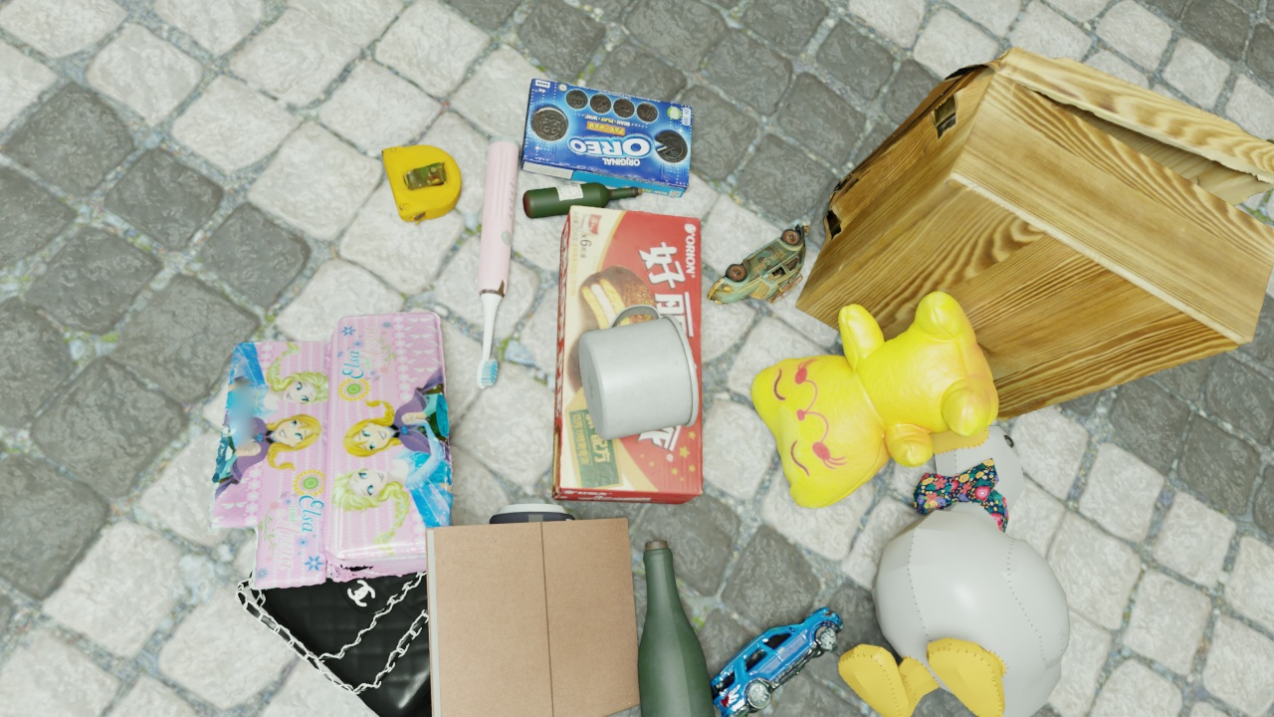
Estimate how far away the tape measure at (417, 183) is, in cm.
76.7
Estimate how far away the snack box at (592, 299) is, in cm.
74.5
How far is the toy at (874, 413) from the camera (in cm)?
72.9
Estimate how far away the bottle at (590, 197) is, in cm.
79.6
